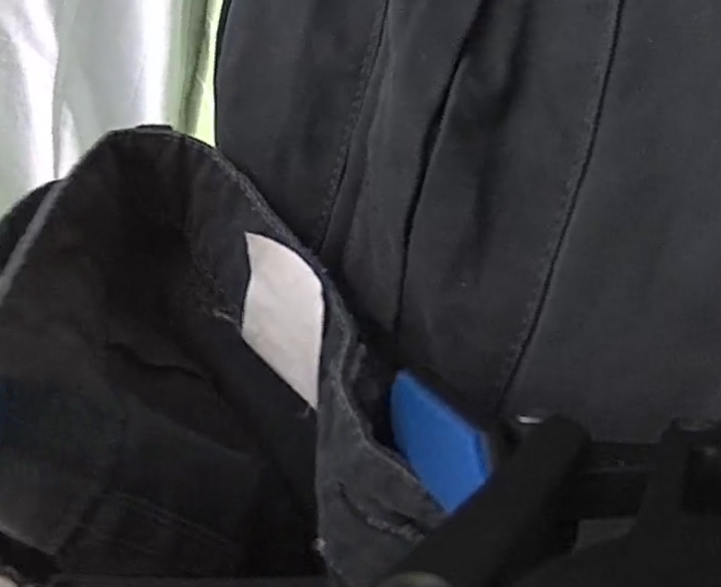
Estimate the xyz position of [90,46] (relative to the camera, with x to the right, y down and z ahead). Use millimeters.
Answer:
(-155, -143, 393)

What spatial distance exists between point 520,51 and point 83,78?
33.3 centimetres

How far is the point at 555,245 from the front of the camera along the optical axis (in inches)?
6.02

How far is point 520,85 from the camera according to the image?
5.93 inches

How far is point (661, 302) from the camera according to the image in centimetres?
13.3

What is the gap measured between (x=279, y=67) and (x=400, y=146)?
2.24 inches

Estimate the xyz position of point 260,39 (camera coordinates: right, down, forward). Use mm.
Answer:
(-28, -74, 206)

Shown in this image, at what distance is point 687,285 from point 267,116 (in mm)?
133

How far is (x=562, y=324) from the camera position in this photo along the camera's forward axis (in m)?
0.153

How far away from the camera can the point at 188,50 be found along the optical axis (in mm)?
400

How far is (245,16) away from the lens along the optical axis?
0.207m

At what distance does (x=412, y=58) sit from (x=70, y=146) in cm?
33.3

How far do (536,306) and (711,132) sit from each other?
5.7 cm

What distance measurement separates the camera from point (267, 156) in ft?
0.713

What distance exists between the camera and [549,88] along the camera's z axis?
0.477 feet

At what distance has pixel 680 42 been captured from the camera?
0.119m

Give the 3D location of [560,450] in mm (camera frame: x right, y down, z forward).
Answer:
(26, 20, 92)
